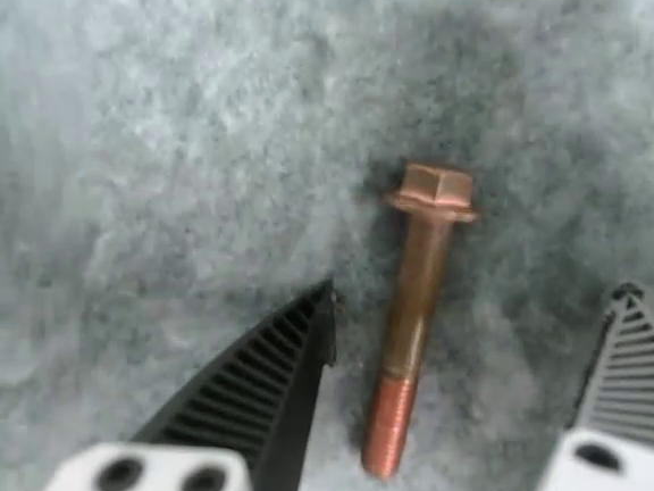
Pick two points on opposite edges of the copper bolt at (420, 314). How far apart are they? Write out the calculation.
True size ≈ 6.2 cm
Edge pixels: (410, 419), (435, 165)
Size in pixels = √((435 − 410)² + (419 − 165)²) = 255 px
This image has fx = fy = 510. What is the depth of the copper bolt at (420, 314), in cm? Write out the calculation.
Distance from the camera = focal length × true size ÷ size in pixels = 510 × 6.2 ÷ 255 = 12.4 cm
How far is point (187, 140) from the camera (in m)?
0.120
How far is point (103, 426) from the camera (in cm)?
13.4
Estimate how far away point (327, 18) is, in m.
0.114
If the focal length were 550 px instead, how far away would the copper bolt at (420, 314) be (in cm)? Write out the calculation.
Distance from the camera = focal length × true size ÷ size in pixels = 550 × 6.2 ÷ 255 = 13.4 cm
